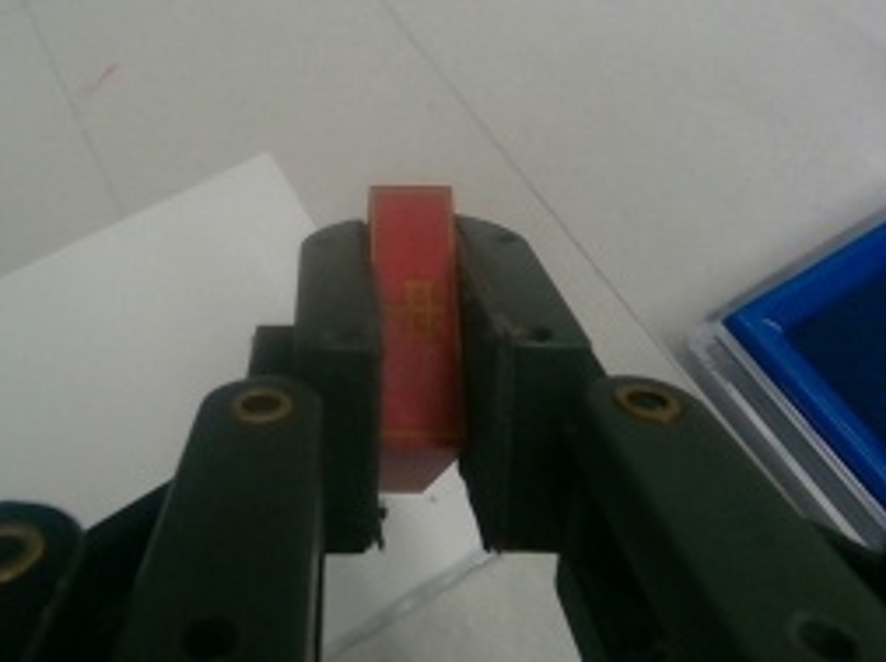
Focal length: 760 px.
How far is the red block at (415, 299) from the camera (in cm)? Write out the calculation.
Real span: about 4.1 cm
Endpoints: (410, 185), (425, 490)
Span in the image = sqrt((425 - 410)^2 + (490 - 185)^2) = 305 px
Depth = focal length * real span / span in the image = 760 * 4.1 / 305 = 10.2 cm
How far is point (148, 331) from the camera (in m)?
0.174
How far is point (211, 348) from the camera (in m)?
0.171
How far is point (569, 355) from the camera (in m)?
0.075
